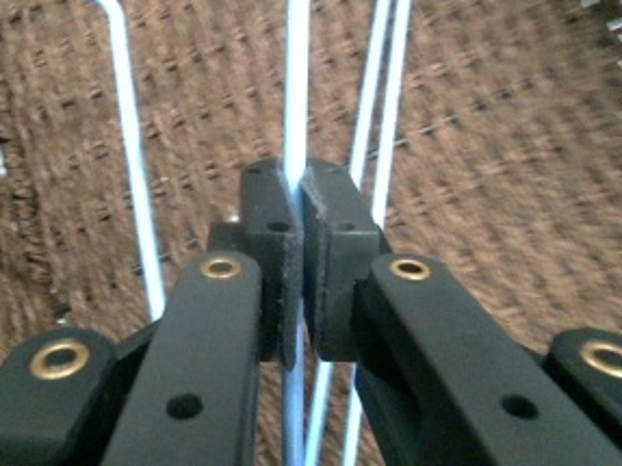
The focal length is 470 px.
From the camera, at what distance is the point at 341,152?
0.620 ft

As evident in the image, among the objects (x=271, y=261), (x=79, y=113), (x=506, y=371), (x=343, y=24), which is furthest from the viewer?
(x=343, y=24)

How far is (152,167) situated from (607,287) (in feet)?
0.58

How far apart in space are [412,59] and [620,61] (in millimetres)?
84

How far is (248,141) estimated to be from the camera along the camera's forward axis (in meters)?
0.18

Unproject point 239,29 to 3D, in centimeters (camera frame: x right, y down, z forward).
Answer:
(-3.1, -8.6, 19.7)

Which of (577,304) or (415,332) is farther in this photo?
(577,304)

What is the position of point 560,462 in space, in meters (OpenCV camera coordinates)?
(0.025, 0.023, 0.050)

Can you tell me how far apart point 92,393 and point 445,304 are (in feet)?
0.17

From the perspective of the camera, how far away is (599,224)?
0.19 meters

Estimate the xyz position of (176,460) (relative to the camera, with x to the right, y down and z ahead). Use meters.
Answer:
(-0.013, 0.023, 0.045)

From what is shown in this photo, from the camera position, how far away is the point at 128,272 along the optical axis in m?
0.17

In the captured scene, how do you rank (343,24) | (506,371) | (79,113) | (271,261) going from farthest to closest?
(343,24) → (79,113) → (271,261) → (506,371)

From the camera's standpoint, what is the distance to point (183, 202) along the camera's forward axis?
0.18 m

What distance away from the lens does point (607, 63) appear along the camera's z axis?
210mm

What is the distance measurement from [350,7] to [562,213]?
12.0cm

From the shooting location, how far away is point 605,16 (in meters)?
0.21

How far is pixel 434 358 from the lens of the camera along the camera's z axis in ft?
0.20

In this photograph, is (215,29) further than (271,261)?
Yes

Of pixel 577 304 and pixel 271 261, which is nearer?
pixel 271 261

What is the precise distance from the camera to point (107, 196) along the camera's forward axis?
0.17 metres

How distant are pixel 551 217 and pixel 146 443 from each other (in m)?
0.18

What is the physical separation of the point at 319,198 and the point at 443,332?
0.04m
